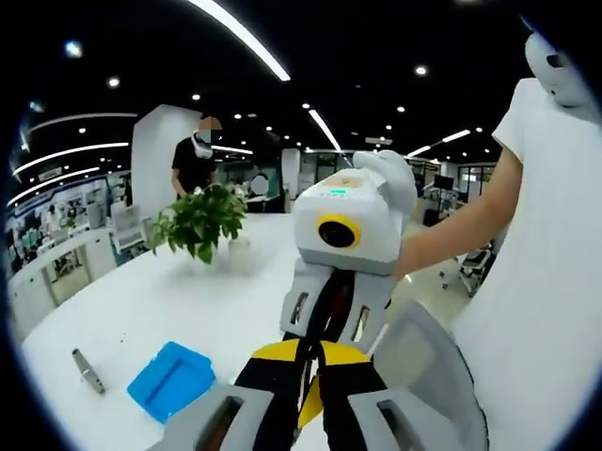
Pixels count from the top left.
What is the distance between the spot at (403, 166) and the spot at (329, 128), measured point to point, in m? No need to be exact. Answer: Straight line: 5.36 meters.
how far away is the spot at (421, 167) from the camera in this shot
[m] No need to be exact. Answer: Depth: 5.07 meters.
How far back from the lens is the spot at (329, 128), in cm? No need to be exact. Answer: Close to 456 centimeters.
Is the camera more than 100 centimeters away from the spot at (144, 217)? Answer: Yes.
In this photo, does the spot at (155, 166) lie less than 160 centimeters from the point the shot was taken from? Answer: No.
